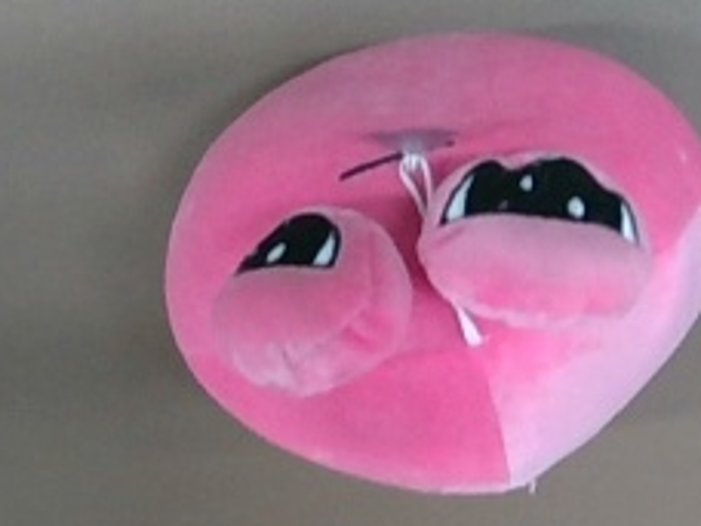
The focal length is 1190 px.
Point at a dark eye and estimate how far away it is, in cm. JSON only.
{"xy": [548, 186], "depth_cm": 30.7}
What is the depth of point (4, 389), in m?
0.504
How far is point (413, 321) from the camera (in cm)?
31.4
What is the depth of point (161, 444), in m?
0.508
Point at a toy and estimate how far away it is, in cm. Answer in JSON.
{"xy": [447, 244], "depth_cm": 29.8}
